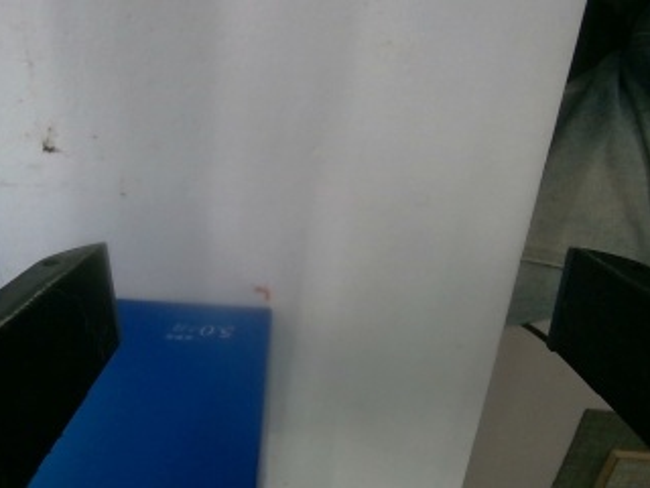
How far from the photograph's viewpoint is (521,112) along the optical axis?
0.747 ft

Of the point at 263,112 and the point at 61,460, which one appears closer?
the point at 61,460

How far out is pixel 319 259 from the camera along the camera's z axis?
24.9 centimetres

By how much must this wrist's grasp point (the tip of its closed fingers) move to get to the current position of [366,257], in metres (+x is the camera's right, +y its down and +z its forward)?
(0.023, 0.000, 0.136)

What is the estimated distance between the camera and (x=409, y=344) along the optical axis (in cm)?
27.3

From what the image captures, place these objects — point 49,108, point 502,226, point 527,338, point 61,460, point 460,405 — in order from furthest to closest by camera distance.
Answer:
point 527,338, point 460,405, point 502,226, point 49,108, point 61,460

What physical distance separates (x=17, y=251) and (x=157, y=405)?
13.6 centimetres

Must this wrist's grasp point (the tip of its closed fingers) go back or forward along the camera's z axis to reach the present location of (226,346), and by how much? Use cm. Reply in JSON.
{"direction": "forward", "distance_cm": 10.2}

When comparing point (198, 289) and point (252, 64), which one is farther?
point (198, 289)

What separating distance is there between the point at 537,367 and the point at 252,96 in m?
1.074

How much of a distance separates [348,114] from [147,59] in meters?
0.101

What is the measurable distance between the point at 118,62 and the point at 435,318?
0.220 metres

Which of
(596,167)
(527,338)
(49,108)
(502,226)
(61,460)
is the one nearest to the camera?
(61,460)

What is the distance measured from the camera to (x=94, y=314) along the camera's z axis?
8.2 centimetres

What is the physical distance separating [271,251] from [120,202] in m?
0.085

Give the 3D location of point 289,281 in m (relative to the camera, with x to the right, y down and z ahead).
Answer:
(-0.021, 0.022, 0.252)

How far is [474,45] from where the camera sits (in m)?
0.215

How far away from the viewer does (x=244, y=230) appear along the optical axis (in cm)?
23.9

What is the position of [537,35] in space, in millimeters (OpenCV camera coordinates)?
(99, -98, 215)

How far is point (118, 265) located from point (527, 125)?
230 millimetres

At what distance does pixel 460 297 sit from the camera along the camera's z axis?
0.865ft

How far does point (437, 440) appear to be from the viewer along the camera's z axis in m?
0.302

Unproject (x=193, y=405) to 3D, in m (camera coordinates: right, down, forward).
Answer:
(-0.054, 0.066, 0.177)

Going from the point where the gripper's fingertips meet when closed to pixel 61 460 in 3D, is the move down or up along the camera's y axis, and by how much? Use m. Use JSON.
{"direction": "down", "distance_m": 0.067}

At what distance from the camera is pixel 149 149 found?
0.721 ft

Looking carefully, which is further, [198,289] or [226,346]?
[198,289]

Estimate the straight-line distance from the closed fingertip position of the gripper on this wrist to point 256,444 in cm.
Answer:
8.8
